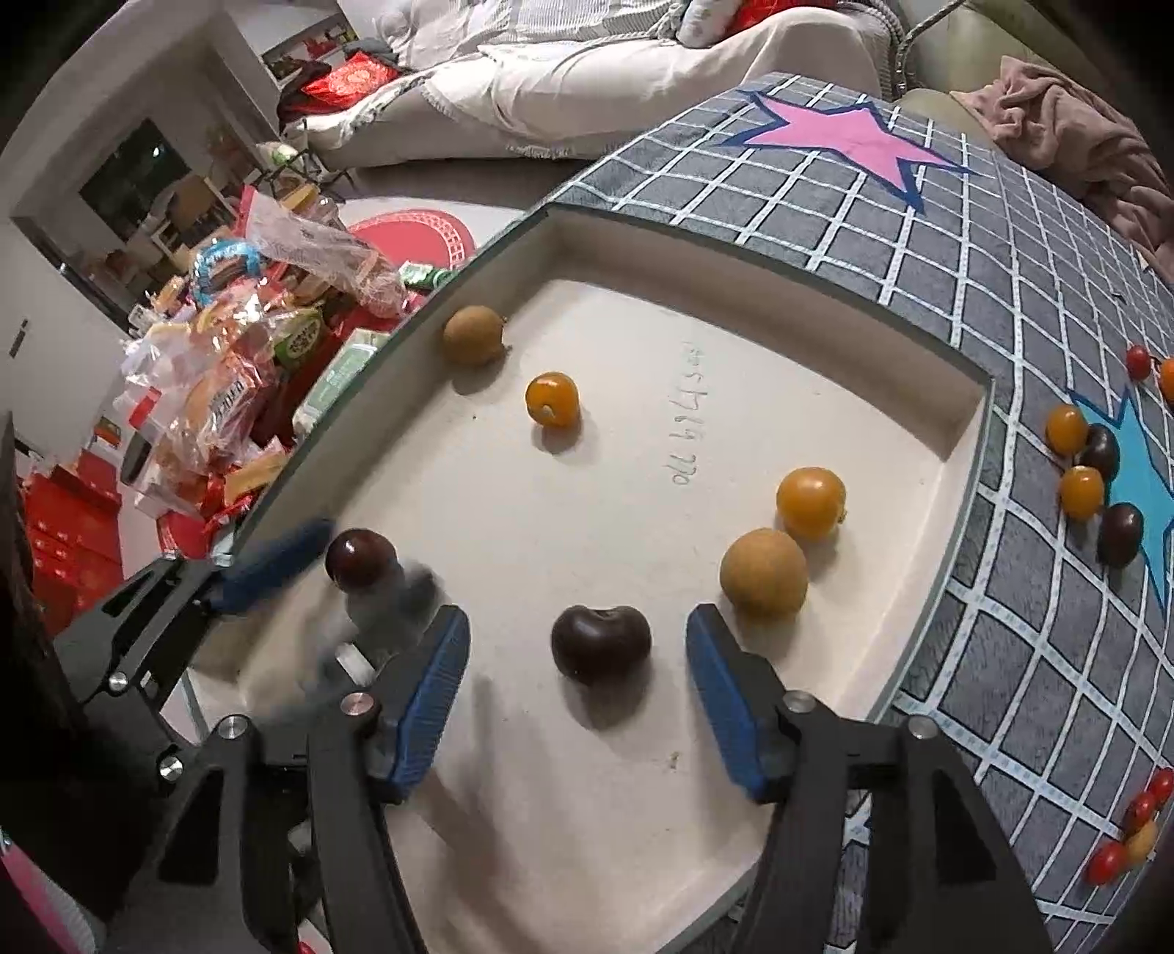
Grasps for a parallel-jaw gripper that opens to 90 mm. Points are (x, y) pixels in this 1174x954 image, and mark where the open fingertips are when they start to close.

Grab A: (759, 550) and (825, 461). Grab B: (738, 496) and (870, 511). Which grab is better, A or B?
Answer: B

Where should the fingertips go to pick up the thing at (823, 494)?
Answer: [[750, 473], [862, 551]]

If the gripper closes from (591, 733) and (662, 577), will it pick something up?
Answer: Yes

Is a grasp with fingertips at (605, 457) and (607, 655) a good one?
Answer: No

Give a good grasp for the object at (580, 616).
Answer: [[530, 652], [689, 646]]

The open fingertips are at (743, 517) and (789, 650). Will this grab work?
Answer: Yes

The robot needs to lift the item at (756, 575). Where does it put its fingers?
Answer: [[695, 539], [825, 633]]

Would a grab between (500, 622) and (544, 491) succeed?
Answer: No

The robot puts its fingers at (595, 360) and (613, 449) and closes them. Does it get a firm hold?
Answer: No

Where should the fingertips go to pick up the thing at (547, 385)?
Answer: [[558, 365], [558, 466]]

